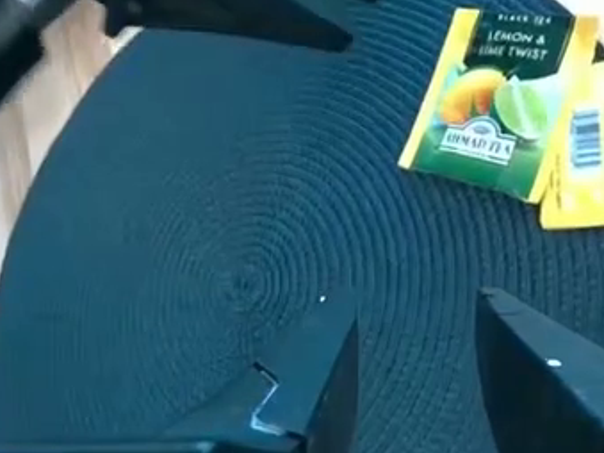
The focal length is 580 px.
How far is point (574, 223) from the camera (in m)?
0.210
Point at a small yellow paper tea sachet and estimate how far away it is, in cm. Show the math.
Location: (515, 56)
Opposite edges: (468, 182), (530, 15)
Apparent size = √((530 - 468)² + (182 - 15)²) = 178 px
Actual size ≈ 7.6 cm
Distance from the camera = focal length · actual size / apparent size = 580 · 7.6 / 178 = 24.8 cm
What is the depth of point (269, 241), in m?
0.278
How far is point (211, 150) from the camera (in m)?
0.312
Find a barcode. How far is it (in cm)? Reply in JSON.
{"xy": [587, 116], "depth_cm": 21.9}
